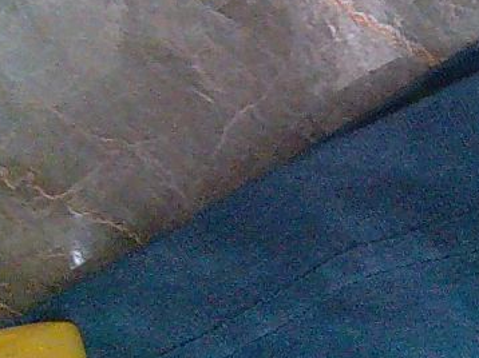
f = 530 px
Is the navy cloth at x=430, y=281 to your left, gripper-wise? No.
